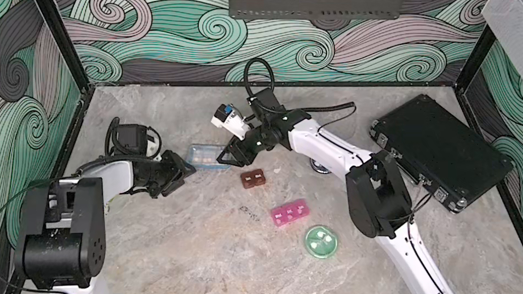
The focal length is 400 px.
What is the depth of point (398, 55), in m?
1.206
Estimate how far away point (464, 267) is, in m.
0.884
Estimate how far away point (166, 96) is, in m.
1.215
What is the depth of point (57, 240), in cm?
49.7
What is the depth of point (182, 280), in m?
0.858
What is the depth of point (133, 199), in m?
0.990
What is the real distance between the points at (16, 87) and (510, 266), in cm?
120.0
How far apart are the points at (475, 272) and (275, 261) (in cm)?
43.6
